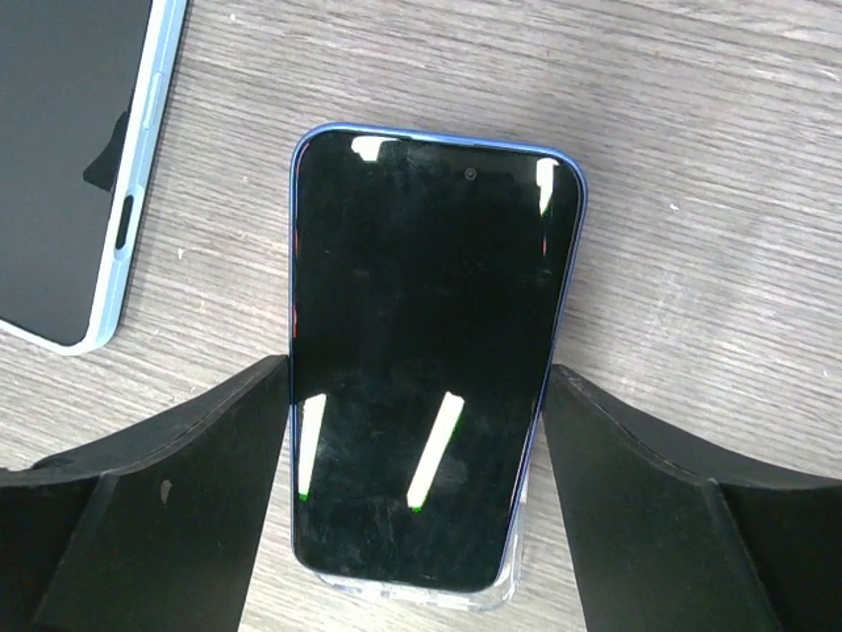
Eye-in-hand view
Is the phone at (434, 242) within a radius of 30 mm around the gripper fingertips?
no
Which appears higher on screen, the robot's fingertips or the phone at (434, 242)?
the phone at (434, 242)
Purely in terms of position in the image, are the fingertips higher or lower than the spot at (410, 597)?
higher
